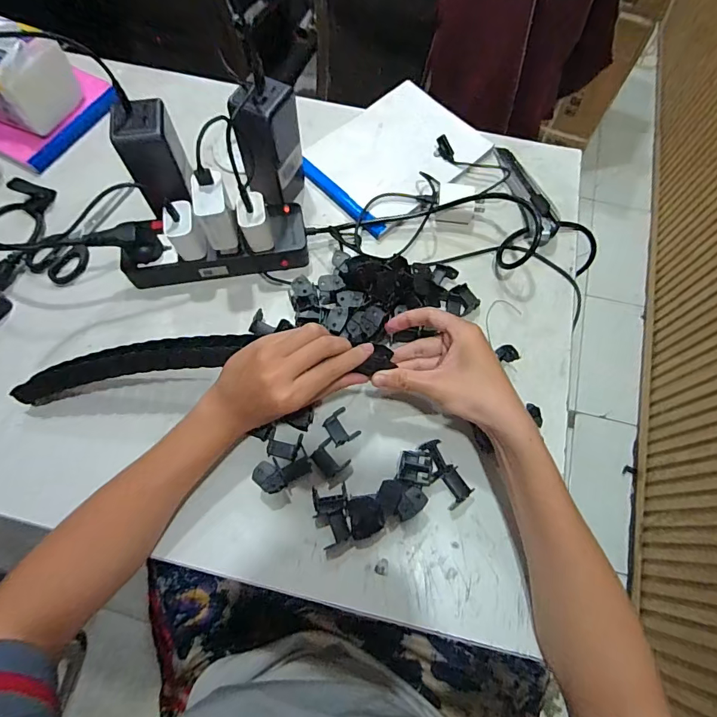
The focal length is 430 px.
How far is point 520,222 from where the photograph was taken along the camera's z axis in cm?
54.2

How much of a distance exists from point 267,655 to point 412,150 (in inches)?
27.14

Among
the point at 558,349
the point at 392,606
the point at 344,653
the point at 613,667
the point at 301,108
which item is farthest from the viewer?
the point at 301,108

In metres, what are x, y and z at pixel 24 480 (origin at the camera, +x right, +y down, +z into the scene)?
(-0.331, 0.120, 0.422)

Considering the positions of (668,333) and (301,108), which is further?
(668,333)

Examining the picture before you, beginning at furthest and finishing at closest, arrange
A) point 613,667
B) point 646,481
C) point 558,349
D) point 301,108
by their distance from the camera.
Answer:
1. point 646,481
2. point 301,108
3. point 558,349
4. point 613,667

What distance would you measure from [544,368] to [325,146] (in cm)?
41.4

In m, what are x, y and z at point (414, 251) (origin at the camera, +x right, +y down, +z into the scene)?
(0.068, -0.130, 0.519)

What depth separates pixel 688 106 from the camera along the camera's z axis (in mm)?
1684

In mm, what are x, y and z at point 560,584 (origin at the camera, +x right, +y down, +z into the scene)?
(160, 178, 337)

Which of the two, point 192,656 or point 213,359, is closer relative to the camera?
point 213,359

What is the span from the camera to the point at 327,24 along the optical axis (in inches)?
33.28

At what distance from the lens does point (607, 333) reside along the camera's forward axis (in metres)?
1.430

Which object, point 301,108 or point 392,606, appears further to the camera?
point 301,108

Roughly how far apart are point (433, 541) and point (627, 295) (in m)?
1.510

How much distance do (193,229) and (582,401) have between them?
4.289 feet

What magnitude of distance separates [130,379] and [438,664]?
529 mm

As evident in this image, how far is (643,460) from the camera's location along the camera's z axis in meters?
1.252

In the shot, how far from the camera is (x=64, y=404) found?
1.436 feet

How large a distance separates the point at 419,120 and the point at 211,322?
0.393 metres

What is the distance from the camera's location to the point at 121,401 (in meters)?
0.441

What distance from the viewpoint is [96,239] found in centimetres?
43.2

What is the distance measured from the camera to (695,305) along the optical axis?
1241 mm
